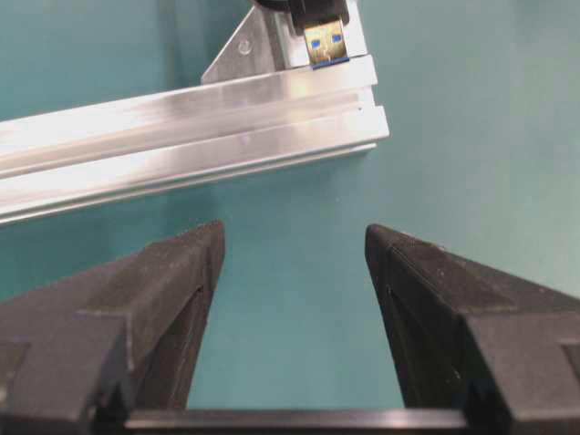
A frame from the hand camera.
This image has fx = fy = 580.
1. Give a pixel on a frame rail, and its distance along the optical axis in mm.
x=182, y=127, 199 mm
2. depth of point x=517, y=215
238 mm.
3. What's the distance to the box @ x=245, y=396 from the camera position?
Not in frame.
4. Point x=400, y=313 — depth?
135 mm.
